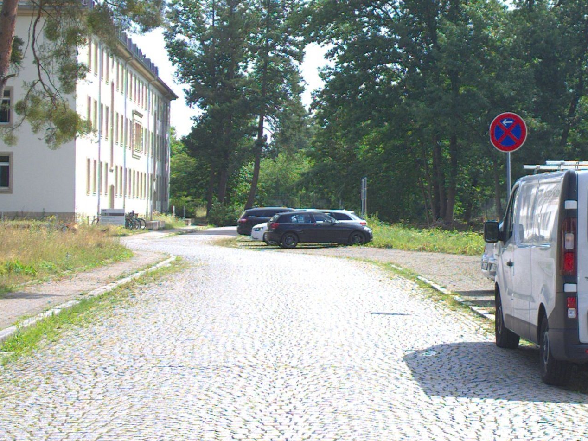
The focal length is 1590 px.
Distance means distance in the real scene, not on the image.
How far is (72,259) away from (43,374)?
18621mm

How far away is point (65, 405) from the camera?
11681 mm

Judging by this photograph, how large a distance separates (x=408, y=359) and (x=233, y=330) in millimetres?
3505

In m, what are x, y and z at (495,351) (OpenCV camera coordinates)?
(2.11, 1.36, 16.58)

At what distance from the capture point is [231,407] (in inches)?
451

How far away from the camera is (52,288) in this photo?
25.7 meters

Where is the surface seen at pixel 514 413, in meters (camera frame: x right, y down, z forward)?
(1.59, 1.38, 11.42)

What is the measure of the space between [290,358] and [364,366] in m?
0.88

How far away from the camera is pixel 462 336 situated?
18235 mm

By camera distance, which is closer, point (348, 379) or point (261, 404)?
point (261, 404)

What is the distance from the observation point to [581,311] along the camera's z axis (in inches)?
522

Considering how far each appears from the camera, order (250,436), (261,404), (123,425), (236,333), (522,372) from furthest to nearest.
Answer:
(236,333)
(522,372)
(261,404)
(123,425)
(250,436)

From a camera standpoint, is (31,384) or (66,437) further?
(31,384)

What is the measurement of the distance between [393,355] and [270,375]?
2271 mm

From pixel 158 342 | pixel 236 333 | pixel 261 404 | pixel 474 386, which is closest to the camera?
pixel 261 404

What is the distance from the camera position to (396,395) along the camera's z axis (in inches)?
485

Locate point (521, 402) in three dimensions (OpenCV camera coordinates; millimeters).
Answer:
(1732, 1378, 12066)

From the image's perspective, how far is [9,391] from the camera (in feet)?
41.4

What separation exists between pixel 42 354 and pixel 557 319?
511 centimetres

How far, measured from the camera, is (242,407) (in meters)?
11.5

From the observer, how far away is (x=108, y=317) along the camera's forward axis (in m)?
20.7

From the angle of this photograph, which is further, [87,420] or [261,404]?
[261,404]

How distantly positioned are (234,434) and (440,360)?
5.41 metres
